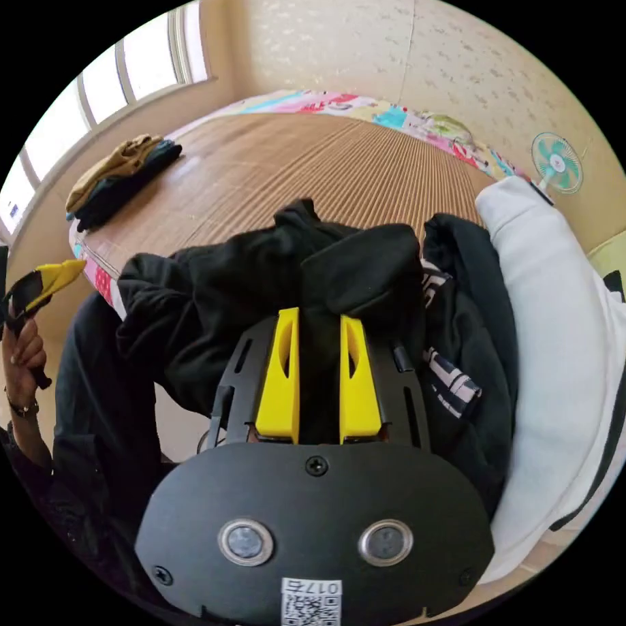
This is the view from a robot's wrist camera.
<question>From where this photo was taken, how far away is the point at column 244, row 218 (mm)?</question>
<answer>243</answer>
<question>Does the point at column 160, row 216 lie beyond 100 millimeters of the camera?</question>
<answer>Yes.</answer>
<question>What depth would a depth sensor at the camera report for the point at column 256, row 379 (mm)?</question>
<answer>75</answer>
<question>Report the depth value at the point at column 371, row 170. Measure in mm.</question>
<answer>299</answer>
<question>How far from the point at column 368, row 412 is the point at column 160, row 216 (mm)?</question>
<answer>419</answer>
